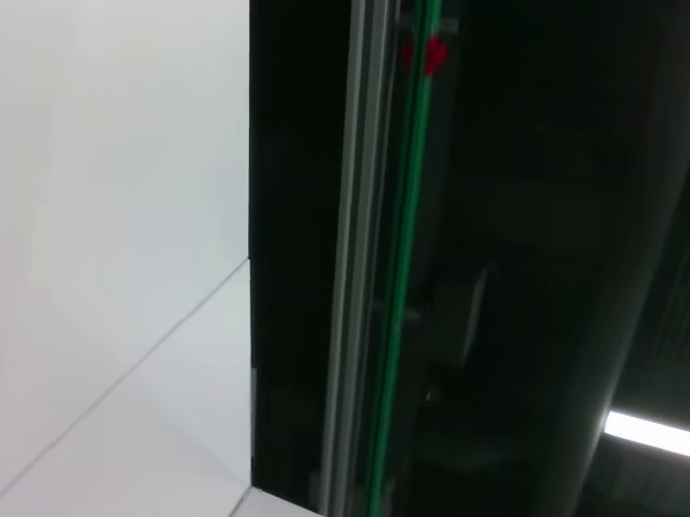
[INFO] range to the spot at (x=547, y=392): 10 ft.
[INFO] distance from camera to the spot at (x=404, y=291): 9 ft.
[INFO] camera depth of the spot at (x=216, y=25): 2 ft.
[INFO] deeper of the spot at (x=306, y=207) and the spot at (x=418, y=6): The spot at (x=306, y=207).
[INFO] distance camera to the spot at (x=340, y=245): 8 ft.
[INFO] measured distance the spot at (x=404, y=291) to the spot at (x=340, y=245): 1 ft.
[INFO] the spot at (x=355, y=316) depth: 9 ft.
